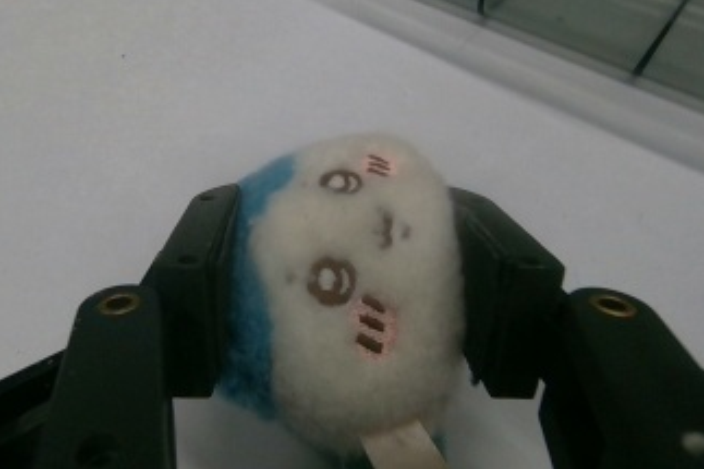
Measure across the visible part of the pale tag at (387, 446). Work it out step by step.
True size ~ 1.1 cm
Edge pixels: (362, 446), (434, 446)
Size in pixels = 434 - 362 = 72 px
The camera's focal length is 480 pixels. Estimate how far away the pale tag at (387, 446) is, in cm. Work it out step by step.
Depth = focal length * true size / size in pixels = 480 * 1.1 / 72 = 7.3 cm
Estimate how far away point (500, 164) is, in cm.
14.8
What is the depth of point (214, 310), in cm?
7.3
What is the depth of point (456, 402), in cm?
10.9
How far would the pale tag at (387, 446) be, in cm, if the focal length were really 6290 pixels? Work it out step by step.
Depth = focal length * true size / size in pixels = 6290 * 1.1 / 72 = 96.1 cm
